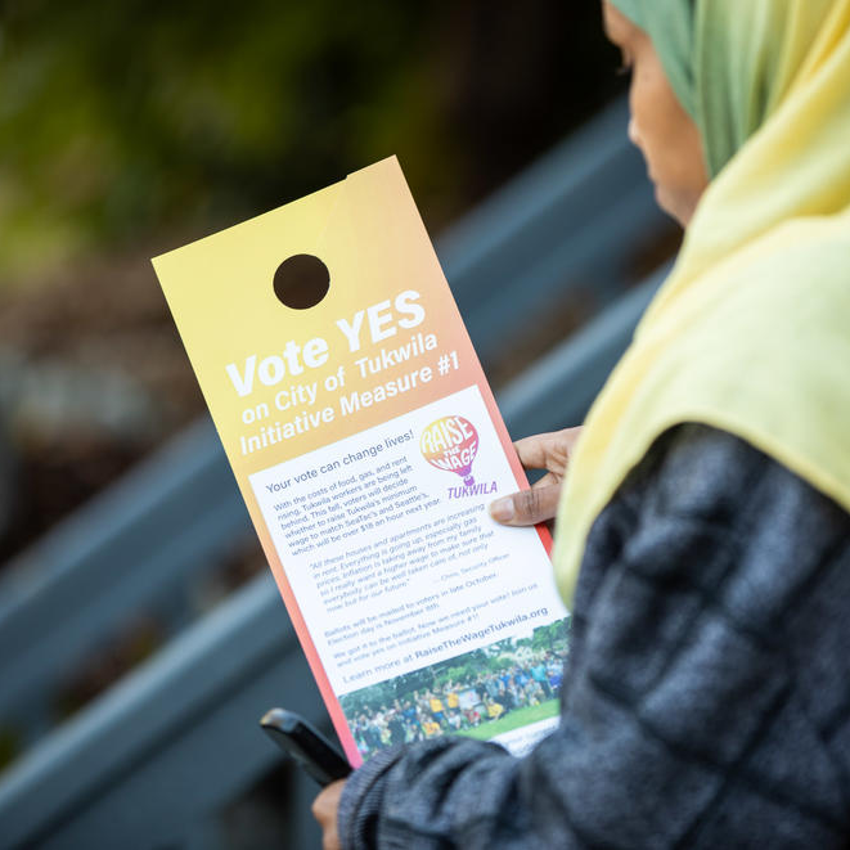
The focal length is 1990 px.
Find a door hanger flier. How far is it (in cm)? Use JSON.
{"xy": [376, 467], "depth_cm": 90.9}
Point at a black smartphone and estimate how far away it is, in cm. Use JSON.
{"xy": [305, 746], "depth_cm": 90.0}
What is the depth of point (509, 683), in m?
0.915
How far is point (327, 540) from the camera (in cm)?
90.8
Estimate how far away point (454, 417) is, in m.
0.916
